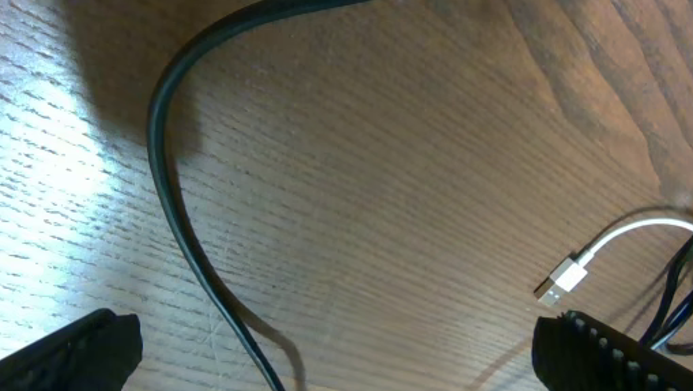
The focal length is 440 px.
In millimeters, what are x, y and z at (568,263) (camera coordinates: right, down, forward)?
(109, 33, 220)

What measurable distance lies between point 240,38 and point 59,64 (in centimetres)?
4.7

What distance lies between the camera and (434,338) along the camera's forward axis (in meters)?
0.22

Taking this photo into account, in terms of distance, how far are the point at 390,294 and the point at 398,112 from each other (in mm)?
83

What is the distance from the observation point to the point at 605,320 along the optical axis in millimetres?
260

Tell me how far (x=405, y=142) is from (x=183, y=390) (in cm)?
13.5

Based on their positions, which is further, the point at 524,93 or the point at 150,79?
the point at 524,93

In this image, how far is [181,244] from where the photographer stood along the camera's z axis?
14.6 cm

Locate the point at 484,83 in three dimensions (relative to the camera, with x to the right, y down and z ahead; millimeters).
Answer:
(48, -39, 152)

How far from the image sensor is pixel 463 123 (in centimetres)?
15.8

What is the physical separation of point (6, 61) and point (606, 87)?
0.644 ft

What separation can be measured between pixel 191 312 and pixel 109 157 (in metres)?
0.07

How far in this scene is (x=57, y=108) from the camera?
0.381 ft

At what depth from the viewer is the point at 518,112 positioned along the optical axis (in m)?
0.16

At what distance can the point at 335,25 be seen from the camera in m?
0.13

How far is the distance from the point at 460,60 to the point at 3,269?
159mm

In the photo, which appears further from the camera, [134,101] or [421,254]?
[421,254]

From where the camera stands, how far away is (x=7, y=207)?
4.93 inches

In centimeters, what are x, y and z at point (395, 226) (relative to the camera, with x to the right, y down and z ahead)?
(1.9, 1.2, 17.3)

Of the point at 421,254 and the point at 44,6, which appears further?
the point at 421,254

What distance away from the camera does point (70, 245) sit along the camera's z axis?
13.7cm

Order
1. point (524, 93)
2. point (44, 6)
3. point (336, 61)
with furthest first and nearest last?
point (524, 93) → point (336, 61) → point (44, 6)

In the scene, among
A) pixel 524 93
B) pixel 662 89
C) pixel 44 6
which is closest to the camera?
pixel 44 6
